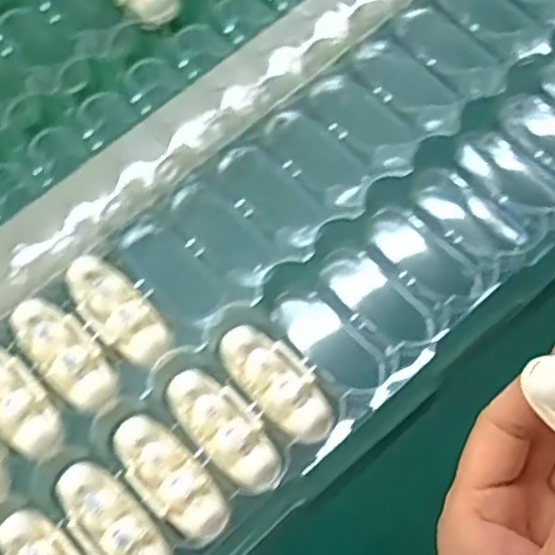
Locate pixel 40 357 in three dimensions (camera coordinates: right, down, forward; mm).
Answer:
(-107, 38, 324)

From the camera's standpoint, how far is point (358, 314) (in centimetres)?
32.5

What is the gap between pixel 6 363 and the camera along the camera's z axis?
0.326m

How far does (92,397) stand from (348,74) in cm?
21.1

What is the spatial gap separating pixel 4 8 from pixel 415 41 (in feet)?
0.740

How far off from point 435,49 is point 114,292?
21.0 cm

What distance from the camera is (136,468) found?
297 millimetres

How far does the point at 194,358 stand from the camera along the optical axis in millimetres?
315

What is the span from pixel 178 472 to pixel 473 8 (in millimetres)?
288

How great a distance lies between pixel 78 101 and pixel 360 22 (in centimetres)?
15.4

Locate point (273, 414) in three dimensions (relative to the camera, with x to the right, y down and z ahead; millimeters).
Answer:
(-2, 63, 311)

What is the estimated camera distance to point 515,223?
34.2cm

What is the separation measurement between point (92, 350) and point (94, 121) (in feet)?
0.433

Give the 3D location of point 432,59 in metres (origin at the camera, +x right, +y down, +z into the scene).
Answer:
(0.081, -0.110, 0.377)

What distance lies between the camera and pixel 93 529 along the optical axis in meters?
0.289

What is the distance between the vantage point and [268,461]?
297 mm

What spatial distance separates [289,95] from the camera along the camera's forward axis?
37.6cm

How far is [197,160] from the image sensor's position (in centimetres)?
36.7
